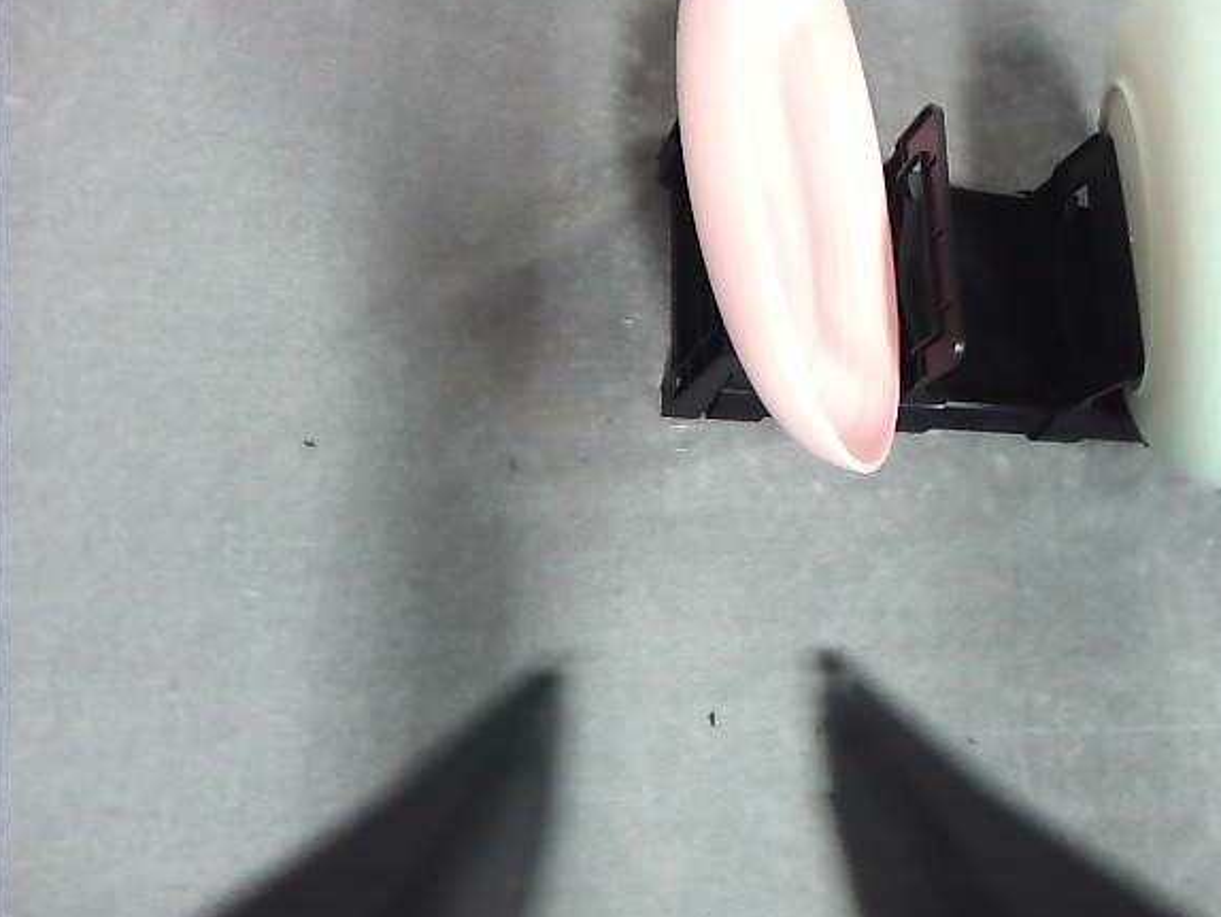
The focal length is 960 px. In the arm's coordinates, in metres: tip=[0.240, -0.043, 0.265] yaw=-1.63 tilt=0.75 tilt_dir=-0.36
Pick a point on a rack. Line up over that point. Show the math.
Rack: pixel (996, 313)
Going straight down, the gripper lands at: (514, 762)
Gap right in the picture ≈ 0.206 m
Gap up in the picture ≈ 0.198 m
Picture right, in the arm's axes = (cos(yaw), sin(yaw)) = (cos(-1.63), sin(-1.63)) = (-0.059, -0.998)
Picture up, in the arm's axes = (-sin(yaw), cos(yaw)) = (0.998, -0.059)
Move = gap right × picture right + gap up × picture up = 0.206 × (-0.059, -0.998) + 0.198 × (0.998, -0.059) = (0.185, -0.217) m
New position = tip + move = (0.240, -0.043) + (0.185, -0.217) = (0.425, -0.260) m
Distance to move = √(0.185² + (-0.217)²) = 0.285 m
Lined up before the move (within 0.02 m)? 0.285 ≥ 0.02, so no
